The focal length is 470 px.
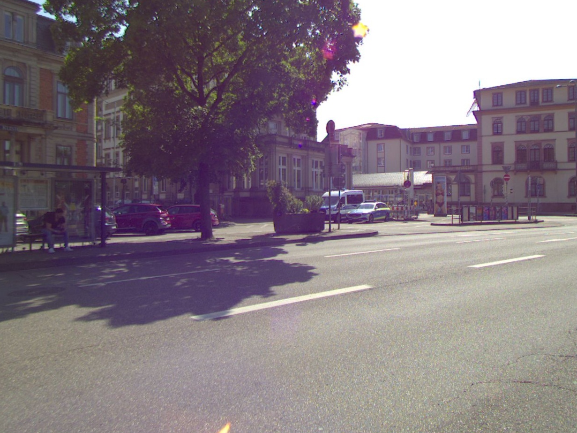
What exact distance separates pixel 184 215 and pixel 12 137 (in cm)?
1265

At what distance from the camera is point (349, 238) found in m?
17.1

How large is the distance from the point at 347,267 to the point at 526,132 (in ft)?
194

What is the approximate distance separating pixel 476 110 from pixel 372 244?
54302 mm

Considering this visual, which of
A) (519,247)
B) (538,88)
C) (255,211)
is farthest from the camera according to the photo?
(538,88)

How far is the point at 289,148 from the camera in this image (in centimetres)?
4213

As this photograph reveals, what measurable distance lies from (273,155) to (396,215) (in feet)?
38.0

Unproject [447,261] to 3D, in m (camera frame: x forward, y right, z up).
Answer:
(10.56, 3.57, -0.95)

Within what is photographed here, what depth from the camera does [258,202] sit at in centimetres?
4150

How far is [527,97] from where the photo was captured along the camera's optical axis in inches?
2367

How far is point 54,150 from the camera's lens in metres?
33.8

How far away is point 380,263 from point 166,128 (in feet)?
34.2

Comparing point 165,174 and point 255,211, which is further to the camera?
point 255,211

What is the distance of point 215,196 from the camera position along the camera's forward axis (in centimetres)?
4058

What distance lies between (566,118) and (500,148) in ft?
26.7

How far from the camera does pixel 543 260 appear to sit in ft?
33.6

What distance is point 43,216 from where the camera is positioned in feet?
42.0

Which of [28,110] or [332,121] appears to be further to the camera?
[28,110]

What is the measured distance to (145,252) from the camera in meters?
12.5

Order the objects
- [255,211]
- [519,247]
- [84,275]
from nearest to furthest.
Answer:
[84,275] → [519,247] → [255,211]

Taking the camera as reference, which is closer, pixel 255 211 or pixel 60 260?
pixel 60 260

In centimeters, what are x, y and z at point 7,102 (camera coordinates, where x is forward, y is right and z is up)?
(3103, -1915, 749)

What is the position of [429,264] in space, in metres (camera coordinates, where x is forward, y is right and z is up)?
(9.98, 2.98, -0.97)
